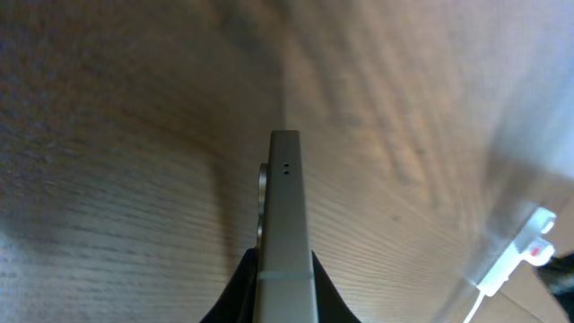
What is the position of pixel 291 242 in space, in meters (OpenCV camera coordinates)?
(0.001, 0.020, 0.073)

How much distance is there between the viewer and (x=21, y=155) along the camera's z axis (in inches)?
2.79

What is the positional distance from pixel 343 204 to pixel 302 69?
0.279 ft

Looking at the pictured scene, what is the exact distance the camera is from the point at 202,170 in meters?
0.10

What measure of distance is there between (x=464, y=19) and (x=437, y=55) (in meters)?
0.02

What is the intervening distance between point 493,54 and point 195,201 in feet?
0.67

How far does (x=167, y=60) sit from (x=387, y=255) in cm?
22.1

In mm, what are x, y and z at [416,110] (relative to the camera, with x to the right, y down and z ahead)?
(72, -29, 164)

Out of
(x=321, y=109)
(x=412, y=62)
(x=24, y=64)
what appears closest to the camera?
(x=24, y=64)

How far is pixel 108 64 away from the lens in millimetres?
72

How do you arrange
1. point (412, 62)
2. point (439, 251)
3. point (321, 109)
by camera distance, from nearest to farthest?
point (321, 109)
point (412, 62)
point (439, 251)

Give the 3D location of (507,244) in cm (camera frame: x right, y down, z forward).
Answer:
(44.3, 16.8, 58.6)

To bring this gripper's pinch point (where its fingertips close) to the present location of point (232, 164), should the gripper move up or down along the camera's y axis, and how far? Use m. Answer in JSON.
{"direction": "up", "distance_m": 0.033}

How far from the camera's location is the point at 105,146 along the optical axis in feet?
0.27

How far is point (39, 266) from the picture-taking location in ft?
0.28

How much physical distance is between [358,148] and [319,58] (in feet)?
0.18

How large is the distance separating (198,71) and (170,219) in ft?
0.17

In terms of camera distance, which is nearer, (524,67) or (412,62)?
(412,62)

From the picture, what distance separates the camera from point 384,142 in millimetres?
160

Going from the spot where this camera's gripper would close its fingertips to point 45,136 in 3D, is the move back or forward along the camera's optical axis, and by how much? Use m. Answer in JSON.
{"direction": "back", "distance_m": 0.023}

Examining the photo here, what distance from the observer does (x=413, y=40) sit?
135 mm

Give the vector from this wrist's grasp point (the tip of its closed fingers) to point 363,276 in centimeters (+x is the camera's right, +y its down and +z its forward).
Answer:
(6.0, 5.7, 13.5)

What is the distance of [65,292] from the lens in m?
0.09

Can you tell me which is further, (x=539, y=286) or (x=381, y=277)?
(x=539, y=286)

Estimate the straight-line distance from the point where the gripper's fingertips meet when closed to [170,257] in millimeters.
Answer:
48

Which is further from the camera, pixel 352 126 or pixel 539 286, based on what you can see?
pixel 539 286

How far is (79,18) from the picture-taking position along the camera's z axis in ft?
0.21
